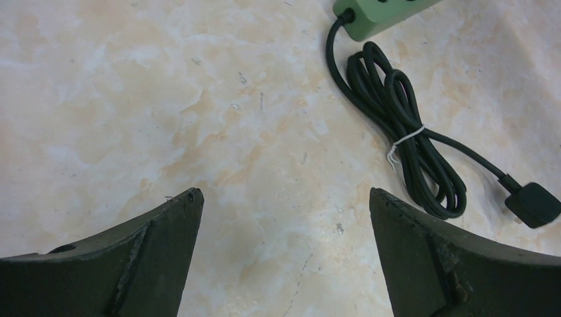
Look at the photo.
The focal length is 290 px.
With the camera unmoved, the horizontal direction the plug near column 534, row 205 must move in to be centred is left.
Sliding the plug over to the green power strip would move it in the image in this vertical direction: up.
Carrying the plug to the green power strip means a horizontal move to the left in the frame.
